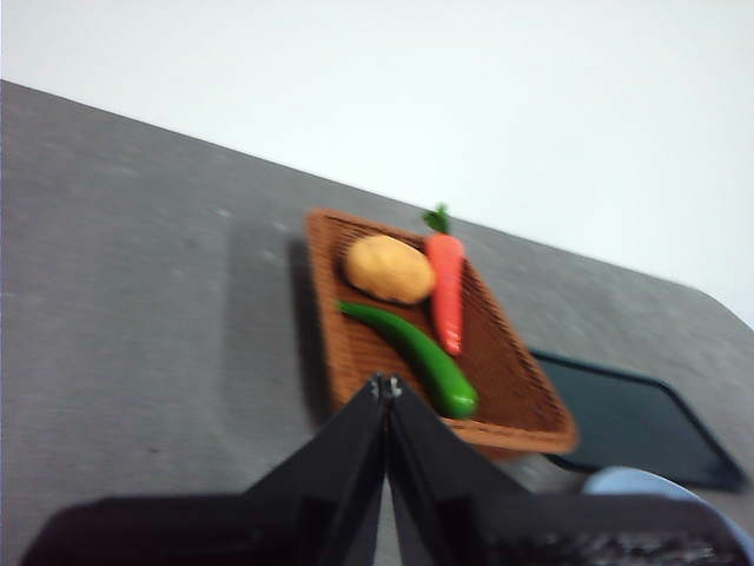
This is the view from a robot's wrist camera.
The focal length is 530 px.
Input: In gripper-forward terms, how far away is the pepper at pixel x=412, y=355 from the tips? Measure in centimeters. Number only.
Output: 29.4
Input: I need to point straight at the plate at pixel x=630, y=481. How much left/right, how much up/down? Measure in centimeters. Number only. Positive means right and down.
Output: +20.6, +24.3
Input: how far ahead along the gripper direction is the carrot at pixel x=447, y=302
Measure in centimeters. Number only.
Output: 37.3
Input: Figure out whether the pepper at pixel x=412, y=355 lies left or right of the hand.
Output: right
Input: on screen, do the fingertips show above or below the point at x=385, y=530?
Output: above
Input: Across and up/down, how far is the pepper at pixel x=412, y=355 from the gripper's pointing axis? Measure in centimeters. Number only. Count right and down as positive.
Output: +2.3, +14.7
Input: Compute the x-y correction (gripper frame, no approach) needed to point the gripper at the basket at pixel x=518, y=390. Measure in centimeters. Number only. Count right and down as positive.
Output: +11.2, +17.1
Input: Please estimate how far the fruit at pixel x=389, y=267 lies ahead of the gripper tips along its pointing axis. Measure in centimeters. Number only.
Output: 37.0
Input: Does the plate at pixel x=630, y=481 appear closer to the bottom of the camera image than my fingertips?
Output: yes
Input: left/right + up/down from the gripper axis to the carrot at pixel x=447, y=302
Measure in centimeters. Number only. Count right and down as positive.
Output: +6.1, +13.0
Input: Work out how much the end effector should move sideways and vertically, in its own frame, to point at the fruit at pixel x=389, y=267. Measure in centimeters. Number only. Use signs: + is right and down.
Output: +0.3, +9.2
